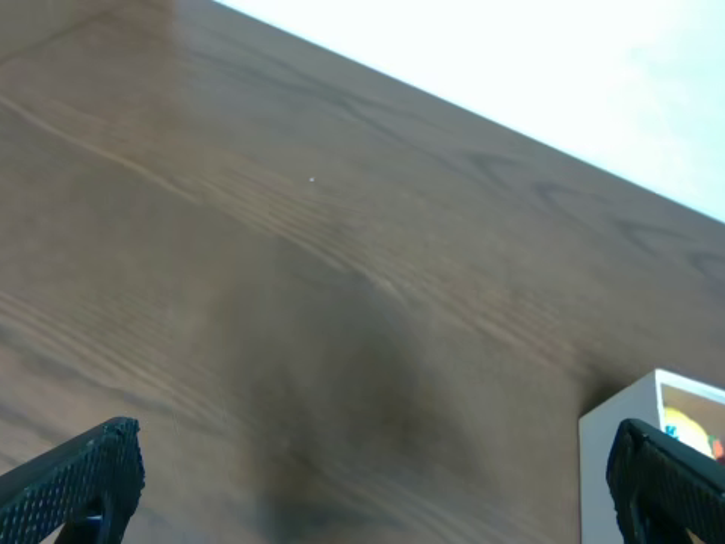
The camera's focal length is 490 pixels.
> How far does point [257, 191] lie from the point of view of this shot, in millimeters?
around 507 millimetres
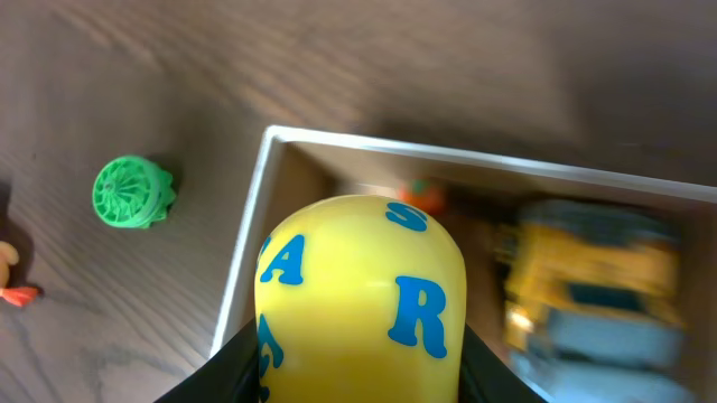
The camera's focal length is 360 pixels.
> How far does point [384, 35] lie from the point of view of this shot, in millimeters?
around 267 millimetres
